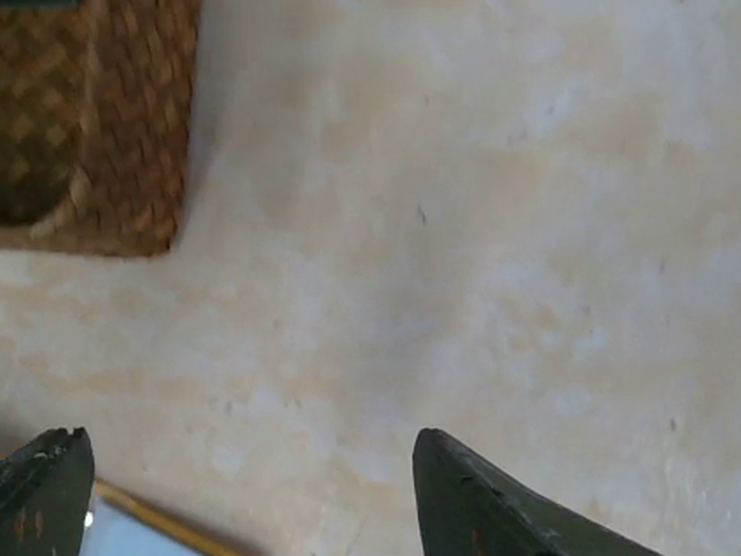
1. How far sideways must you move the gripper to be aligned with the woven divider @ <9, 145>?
left 104 mm
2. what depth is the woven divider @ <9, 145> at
322 mm
